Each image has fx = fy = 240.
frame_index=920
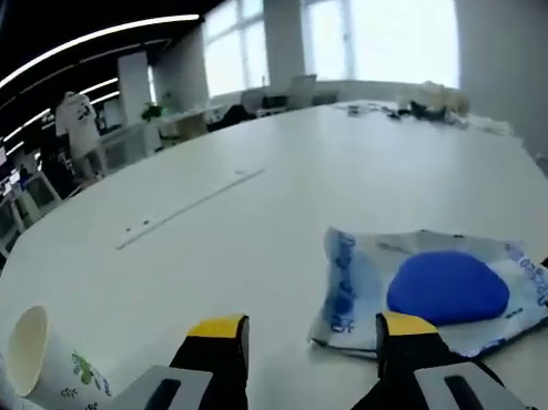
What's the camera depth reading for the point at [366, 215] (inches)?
It's 10.4 in away.

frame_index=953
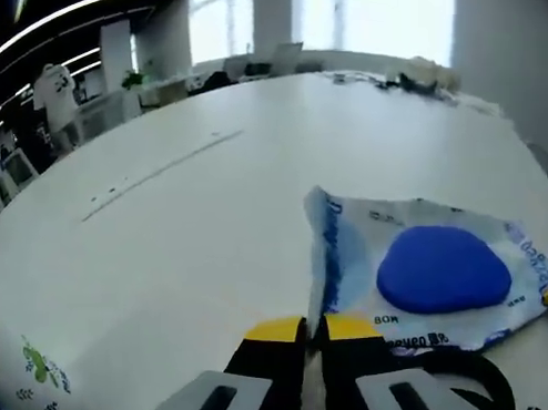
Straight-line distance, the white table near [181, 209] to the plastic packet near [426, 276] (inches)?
roughly 8.6 in

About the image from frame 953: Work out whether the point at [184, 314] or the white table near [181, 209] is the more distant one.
The white table near [181, 209] is deeper.

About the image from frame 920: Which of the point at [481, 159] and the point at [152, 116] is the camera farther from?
The point at [152, 116] is more distant.

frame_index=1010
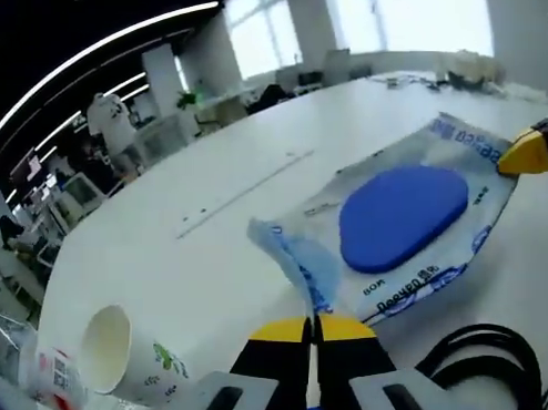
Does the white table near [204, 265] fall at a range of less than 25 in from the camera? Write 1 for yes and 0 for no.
1

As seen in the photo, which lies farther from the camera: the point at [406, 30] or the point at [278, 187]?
The point at [406, 30] lies farther out.

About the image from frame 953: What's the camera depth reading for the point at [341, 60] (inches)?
79.6 in.

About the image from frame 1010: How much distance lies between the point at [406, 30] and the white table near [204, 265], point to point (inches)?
Approximately 98.5 in.

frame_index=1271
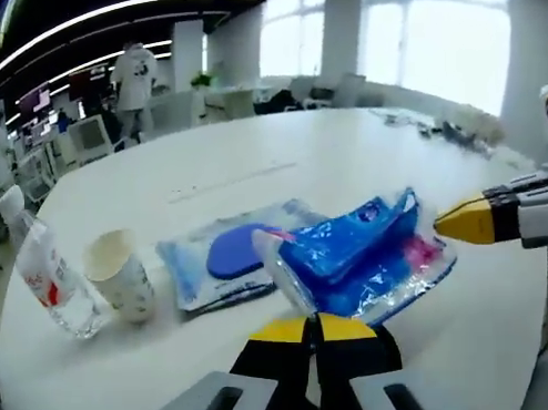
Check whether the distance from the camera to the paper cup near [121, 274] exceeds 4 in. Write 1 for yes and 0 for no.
1

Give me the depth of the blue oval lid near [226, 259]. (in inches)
10.6 in or so.

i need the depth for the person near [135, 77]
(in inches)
Roughly 71.3 in from the viewpoint.

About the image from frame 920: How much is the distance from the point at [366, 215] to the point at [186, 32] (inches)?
219.0 in

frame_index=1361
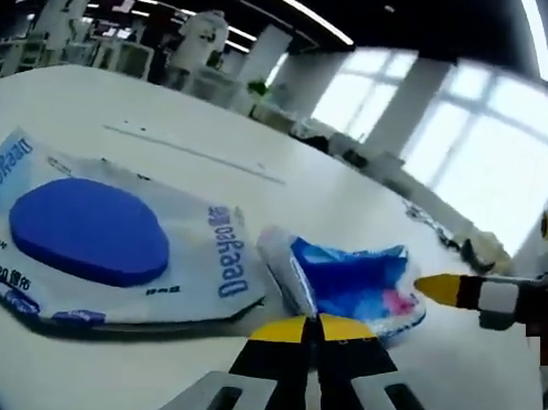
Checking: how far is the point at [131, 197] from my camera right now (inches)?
I'd say 5.5 in.

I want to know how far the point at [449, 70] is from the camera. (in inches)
About 76.0 in from the camera.

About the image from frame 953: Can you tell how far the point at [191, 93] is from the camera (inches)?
Its depth is about 89.3 in.

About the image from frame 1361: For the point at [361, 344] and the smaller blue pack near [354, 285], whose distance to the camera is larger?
The smaller blue pack near [354, 285] is the farther one.

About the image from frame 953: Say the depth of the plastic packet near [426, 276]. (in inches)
4.6 in, roughly.

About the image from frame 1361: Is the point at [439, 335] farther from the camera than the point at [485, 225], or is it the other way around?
My answer is the point at [485, 225].

